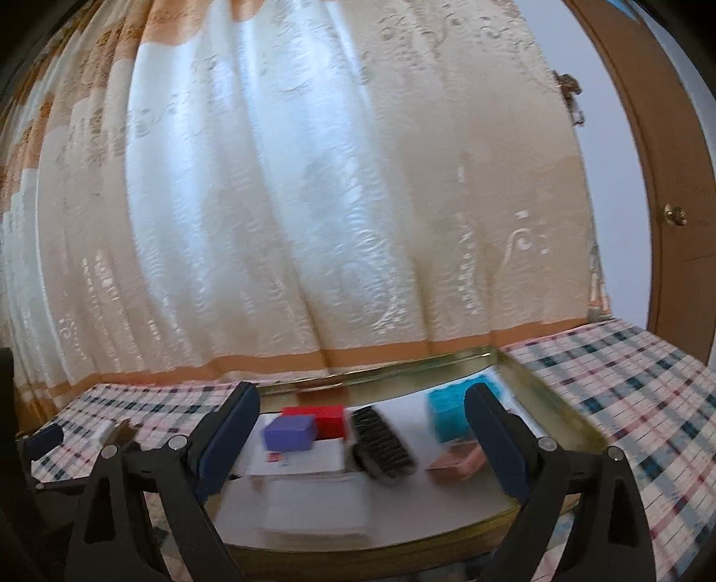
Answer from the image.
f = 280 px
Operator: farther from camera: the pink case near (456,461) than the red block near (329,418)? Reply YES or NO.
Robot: NO
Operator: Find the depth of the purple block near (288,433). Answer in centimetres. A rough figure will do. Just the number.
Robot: 20
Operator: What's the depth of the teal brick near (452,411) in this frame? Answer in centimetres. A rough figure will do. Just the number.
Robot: 21
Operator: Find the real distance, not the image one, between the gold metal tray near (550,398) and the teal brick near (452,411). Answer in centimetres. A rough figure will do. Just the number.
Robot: 9
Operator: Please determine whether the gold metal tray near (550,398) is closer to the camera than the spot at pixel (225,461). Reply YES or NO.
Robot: NO
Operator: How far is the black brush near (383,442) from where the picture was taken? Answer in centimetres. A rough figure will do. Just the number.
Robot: 18
